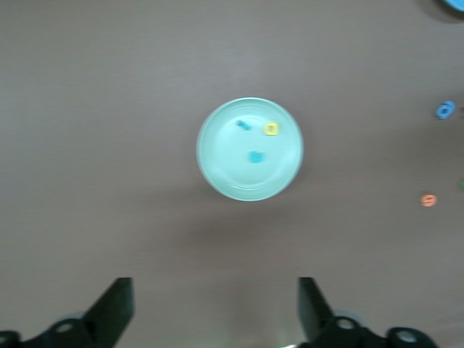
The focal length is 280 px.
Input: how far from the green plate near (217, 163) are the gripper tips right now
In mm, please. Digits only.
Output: 397
